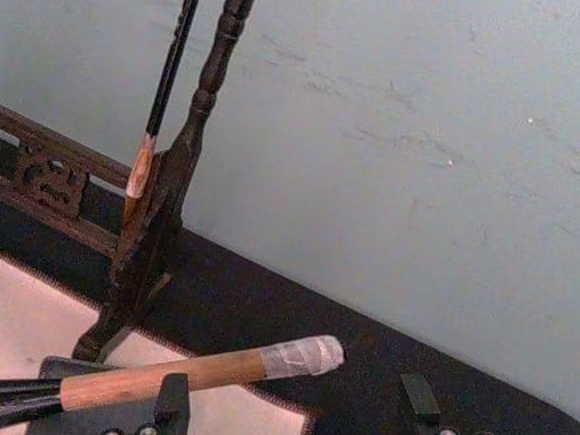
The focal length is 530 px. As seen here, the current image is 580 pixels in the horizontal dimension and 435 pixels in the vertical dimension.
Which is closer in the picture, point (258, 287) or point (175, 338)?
point (175, 338)

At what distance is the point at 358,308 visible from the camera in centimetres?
47.8

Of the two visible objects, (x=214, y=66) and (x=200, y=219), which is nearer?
(x=214, y=66)

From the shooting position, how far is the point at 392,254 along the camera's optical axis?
454 mm

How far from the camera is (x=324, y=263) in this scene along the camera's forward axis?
18.55 inches

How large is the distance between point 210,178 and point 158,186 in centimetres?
18.0

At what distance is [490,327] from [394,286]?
0.088 metres

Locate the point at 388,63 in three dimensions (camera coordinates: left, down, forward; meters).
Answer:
(-0.075, -0.117, 0.403)

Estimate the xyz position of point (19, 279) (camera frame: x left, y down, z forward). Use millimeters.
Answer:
(179, 41, 339)

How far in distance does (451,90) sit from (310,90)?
0.355 ft

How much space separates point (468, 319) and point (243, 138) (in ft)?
0.819

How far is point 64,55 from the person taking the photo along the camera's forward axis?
1.524 feet

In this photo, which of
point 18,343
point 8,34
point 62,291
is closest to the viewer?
point 18,343

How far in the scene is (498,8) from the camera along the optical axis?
373 millimetres

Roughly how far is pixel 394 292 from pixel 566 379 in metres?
0.163

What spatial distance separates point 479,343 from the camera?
0.463m

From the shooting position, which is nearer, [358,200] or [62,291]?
[62,291]

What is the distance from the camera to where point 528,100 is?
389 millimetres

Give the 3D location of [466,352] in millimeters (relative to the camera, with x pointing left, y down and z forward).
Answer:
(-156, 120, 468)

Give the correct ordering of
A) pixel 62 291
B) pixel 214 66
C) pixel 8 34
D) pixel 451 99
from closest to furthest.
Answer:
pixel 214 66
pixel 62 291
pixel 451 99
pixel 8 34

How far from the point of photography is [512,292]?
0.441 metres

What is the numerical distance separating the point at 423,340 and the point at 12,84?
450 millimetres

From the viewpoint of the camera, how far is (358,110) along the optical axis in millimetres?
421
